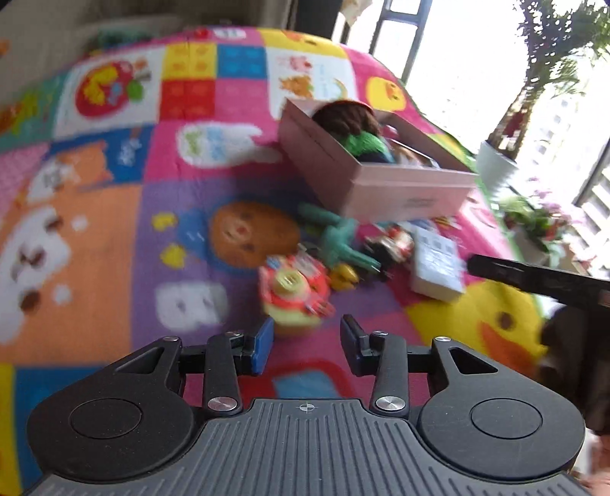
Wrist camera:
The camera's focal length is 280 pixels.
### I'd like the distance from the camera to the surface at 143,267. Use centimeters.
18.6 centimeters

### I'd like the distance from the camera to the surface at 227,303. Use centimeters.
18.5 centimeters

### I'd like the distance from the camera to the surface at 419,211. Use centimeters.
30.4 centimeters

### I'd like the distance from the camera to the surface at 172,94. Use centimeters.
38.7 centimeters

